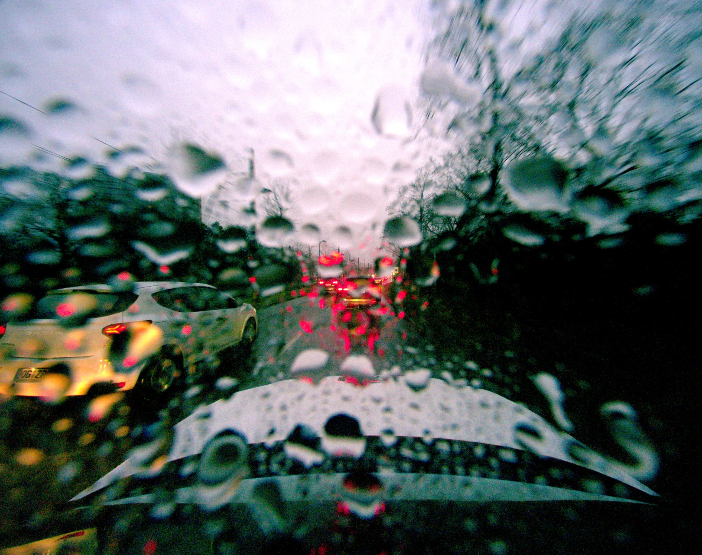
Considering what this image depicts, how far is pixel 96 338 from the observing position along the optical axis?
261cm

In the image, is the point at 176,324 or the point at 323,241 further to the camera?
the point at 323,241

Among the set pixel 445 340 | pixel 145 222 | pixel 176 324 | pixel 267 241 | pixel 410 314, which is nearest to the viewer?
pixel 176 324

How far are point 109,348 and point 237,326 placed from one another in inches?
94.8

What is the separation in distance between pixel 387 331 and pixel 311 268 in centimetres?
2156

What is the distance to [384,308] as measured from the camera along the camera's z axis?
393 inches

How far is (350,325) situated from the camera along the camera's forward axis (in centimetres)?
996

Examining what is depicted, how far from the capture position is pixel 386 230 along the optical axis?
1135 inches

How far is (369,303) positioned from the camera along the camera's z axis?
1007 cm

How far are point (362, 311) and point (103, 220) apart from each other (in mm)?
26984

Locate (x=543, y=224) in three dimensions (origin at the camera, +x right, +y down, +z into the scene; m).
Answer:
(6.55, -1.77, 9.17)

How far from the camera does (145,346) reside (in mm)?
3087

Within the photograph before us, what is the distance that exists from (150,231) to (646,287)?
2551 cm

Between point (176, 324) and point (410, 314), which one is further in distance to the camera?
point (410, 314)

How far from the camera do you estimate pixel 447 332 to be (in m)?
6.17

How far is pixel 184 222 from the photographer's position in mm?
9728

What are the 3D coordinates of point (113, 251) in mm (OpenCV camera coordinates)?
(-32170, -3217, 34794)

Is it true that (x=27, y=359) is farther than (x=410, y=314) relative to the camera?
No

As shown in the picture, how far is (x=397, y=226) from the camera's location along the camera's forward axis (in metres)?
27.0

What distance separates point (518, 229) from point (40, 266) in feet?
137

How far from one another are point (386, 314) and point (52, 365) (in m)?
8.61

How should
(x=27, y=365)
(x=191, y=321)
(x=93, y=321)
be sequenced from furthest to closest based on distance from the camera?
(x=191, y=321), (x=93, y=321), (x=27, y=365)

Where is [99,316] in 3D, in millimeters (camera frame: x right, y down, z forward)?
(-2695, 424, 2762)
